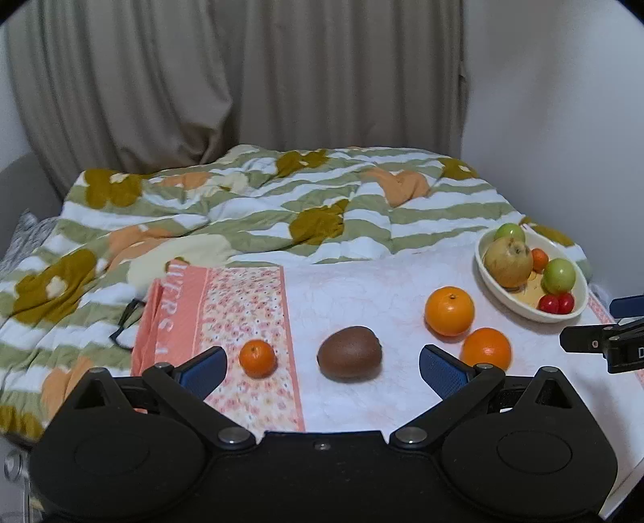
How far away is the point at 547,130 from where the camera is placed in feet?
2.425

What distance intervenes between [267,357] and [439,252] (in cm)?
31.1

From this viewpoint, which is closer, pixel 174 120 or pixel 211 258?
pixel 211 258

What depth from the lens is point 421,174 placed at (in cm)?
97.0

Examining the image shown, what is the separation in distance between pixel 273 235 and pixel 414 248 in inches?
14.39

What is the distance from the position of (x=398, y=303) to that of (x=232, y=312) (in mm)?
206

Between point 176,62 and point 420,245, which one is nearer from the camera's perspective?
point 420,245

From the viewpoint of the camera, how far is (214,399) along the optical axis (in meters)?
0.277

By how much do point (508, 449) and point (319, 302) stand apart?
326mm

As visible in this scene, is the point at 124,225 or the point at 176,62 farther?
the point at 176,62

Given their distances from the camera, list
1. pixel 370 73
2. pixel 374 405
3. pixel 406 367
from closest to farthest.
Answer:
pixel 374 405 → pixel 406 367 → pixel 370 73

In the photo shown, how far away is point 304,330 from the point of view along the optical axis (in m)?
0.342

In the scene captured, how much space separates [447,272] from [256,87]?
1.175 m

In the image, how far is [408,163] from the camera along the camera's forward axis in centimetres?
111.8

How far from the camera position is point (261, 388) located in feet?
0.943

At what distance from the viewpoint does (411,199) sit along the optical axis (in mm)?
929

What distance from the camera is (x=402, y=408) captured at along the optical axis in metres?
0.266

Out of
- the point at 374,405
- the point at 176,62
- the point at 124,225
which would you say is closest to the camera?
the point at 374,405

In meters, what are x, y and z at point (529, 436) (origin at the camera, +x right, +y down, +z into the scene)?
(0.049, 0.037, 0.051)

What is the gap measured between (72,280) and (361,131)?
1.373 m

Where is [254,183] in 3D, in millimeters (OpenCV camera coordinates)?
(-247, -349, 1016)

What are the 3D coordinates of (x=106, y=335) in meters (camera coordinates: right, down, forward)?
(-0.505, 0.127, 0.556)

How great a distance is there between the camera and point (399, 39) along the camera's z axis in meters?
1.025
